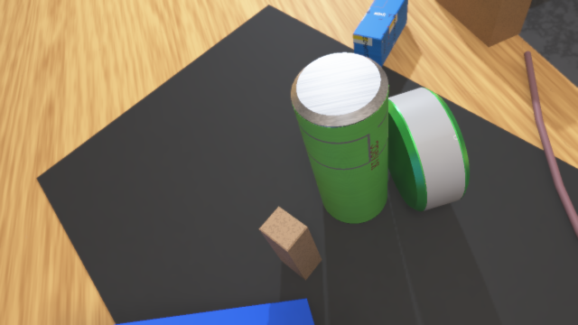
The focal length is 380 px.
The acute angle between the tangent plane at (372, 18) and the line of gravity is 90°.
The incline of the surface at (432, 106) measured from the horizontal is 4°.
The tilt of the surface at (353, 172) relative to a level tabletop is 90°.
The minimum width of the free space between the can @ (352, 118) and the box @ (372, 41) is 119 mm.
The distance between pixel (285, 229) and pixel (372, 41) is 214 mm.
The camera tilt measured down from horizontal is 55°.
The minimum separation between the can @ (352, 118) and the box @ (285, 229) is 32 mm.
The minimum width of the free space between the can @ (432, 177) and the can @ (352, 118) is 7 mm.
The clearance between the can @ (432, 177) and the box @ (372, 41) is 87 mm.
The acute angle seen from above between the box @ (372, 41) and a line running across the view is 60°.
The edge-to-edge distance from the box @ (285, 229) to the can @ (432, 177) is 74 mm.
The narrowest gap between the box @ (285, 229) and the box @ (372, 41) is 197 mm.
